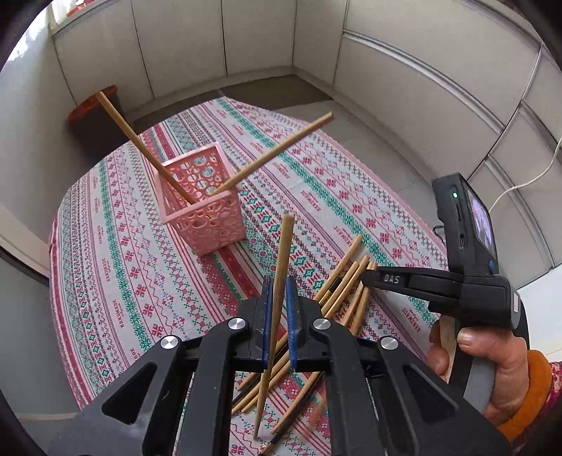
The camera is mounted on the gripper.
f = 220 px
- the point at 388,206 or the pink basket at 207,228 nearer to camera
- the pink basket at 207,228
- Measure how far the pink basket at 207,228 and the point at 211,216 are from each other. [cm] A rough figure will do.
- 2 cm
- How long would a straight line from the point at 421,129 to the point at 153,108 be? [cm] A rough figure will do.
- 122 cm
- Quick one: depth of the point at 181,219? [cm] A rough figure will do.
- 18 cm
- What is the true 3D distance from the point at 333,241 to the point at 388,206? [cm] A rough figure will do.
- 11 cm
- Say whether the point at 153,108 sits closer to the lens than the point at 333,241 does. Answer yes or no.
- no
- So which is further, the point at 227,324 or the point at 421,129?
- the point at 421,129
